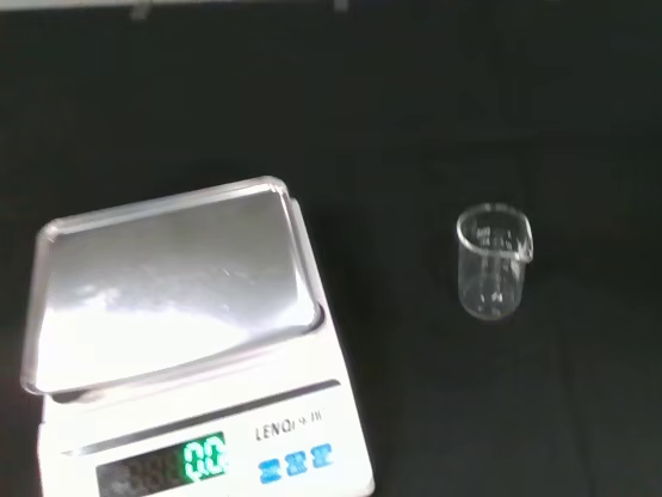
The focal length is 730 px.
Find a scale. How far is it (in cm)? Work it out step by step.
Location: (184, 360)
Edge pixels: (28, 390), (335, 332)
Span in pixels = √((335 − 28)² + (390 − 332)²) = 312 px
Physical span ≈ 18.9 cm
Distance from the camera = focal length × physical span / span in pixels = 730 × 18.9 / 312 = 44.2 cm
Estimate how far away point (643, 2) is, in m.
0.908
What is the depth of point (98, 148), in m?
0.734
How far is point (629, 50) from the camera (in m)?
0.830
